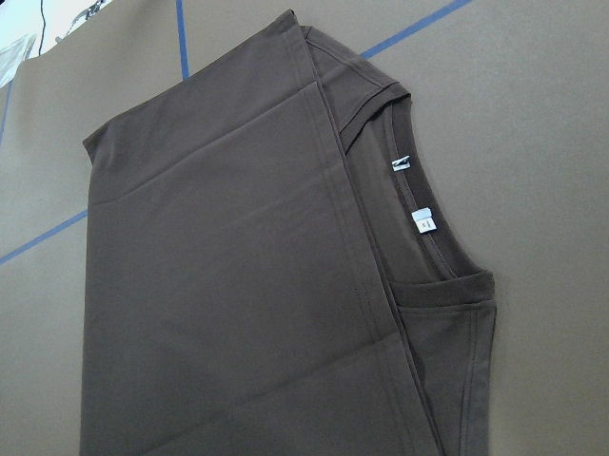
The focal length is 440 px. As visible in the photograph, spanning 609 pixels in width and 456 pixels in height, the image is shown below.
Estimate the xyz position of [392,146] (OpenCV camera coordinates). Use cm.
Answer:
(7.1, -6.6, 36.1)

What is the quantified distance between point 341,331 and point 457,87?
214 mm

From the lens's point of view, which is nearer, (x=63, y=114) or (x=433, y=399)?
(x=433, y=399)

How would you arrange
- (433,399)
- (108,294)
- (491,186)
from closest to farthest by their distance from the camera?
(433,399), (491,186), (108,294)

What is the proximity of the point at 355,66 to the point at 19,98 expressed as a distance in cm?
64.9

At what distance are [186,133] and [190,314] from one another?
21.4 centimetres

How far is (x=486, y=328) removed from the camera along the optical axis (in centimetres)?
27.6

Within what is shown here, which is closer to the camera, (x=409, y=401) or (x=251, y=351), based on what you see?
(x=409, y=401)

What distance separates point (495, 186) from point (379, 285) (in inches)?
4.24

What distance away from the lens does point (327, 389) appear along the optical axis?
0.313 meters

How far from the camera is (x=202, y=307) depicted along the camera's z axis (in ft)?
1.296

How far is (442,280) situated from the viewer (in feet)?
0.990

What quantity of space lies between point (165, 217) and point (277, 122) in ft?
0.508

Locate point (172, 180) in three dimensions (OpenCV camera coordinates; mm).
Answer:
(-145, -51, 480)

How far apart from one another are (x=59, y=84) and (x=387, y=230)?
0.634 m

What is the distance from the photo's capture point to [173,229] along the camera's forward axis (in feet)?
1.479

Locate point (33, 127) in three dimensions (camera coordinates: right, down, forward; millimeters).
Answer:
(-430, -156, 694)

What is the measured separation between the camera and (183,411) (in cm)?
36.4

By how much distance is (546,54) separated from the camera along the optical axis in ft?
1.075

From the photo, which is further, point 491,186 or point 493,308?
point 491,186

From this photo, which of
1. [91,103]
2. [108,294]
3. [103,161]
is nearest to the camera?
[108,294]

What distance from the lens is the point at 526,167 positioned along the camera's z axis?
30.4 cm

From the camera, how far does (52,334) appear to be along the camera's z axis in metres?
0.483
